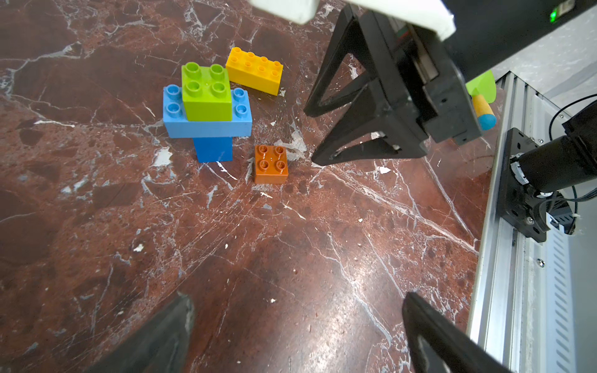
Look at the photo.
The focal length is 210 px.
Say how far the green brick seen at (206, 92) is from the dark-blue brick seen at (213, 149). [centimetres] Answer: It's about 5.7 centimetres.
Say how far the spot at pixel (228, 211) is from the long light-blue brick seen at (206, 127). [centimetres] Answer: It's about 7.3 centimetres.
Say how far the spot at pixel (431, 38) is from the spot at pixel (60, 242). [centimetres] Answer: It's about 26.2 centimetres.
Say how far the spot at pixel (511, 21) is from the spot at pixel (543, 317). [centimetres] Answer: It's about 32.0 centimetres.
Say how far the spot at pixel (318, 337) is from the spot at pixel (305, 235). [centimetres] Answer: It's about 8.0 centimetres.
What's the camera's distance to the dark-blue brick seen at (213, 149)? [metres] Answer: It's roughly 0.194 metres from the lens.
